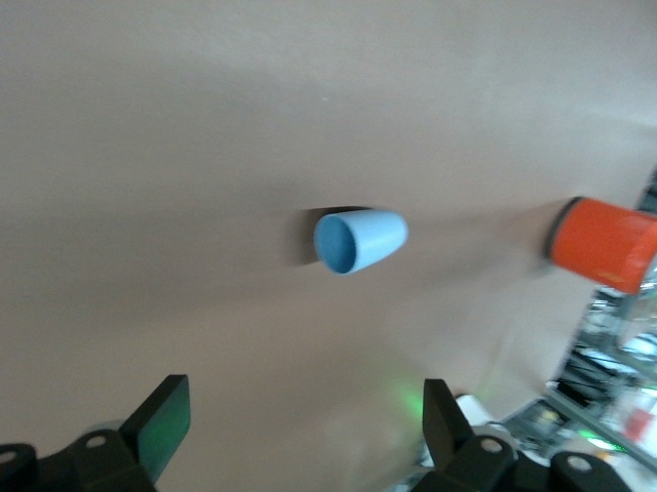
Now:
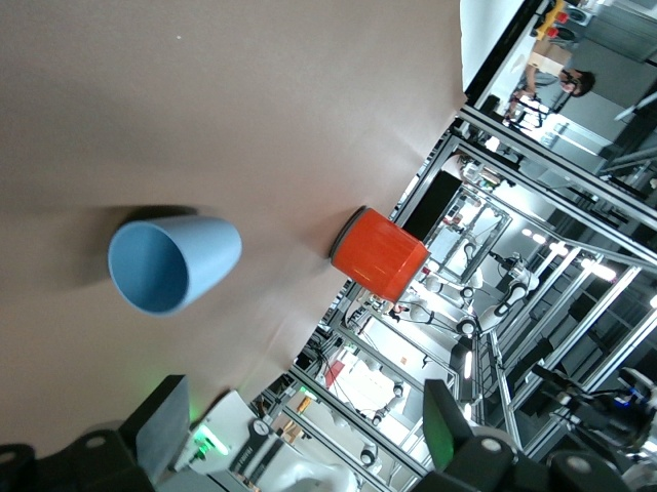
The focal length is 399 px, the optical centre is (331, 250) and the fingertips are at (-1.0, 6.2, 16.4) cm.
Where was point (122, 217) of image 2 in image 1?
[319, 215]
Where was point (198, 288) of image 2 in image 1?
[367, 258]
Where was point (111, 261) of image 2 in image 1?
[317, 245]
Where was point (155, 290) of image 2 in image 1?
[345, 261]
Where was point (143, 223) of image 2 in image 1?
[331, 215]
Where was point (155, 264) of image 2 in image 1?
[345, 245]
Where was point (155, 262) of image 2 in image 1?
[345, 244]
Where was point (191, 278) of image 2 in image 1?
[360, 249]
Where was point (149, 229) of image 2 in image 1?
[335, 219]
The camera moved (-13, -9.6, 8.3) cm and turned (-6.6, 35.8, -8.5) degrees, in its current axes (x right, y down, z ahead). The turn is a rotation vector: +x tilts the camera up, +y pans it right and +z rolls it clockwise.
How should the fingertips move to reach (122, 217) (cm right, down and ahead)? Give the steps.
Same point in image 1: (319, 215)
Lens distortion: small
With the camera's turn undone = (319, 215) rotated by (6.6, -35.8, 8.5) degrees = (34, 127)
Shift in y = 127 − 217 = -90 px
Pixels from centre = 127 − 250 = -123 px
Depth = (focal length × move down − pixels from centre × move ahead) ÷ shift = (399 × (-9.6) − (-123) × 8.3) ÷ (-90) = (-3830.4 − (-1020.9)) ÷ (-90) = -2809.5 ÷ (-90) = 31.2 cm
Right of the camera ≈ -16.5 cm
Down from the camera ≈ -2.6 cm
From the fingertips = (right, down, depth) − fingertips = (-16.5, -2.6, 31.2) − (-1.0, 6.2, 16.4) = (-15.5, -8.8, 14.8) cm
Would the fingertips close on that exact spot? no
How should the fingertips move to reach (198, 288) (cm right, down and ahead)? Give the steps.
Same point in image 1: (367, 258)
Lens distortion: small
With the camera's turn undone = (367, 258) rotated by (6.6, -35.8, 8.5) degrees = (97, 193)
Shift in x = 97 − 198 = -101 px
Pixels from centre = 97 − 331 = -234 px
Depth = (focal length × move right − pixels from centre × move ahead) ÷ shift = (399 × (-13) − (-234) × 8.3) ÷ (-101) = (-5187 − (-1942.2)) ÷ (-101) = -3244.8 ÷ (-101) = 32.1 cm
Right of the camera = (x − centre x) × depth ÷ focal length = (198 − 331) × 32.1 ÷ 399 = -10.7 cm
Down from the camera = (y − centre y) × depth ÷ focal length = (288 − 250) × 32.1 ÷ 399 = 3.1 cm
From the fingertips = (right, down, depth) − fingertips = (-10.7, 3.1, 32.1) − (-1.0, 6.2, 16.4) = (-9.7, -3.1, 15.7) cm
Would the fingertips close on that exact spot? no
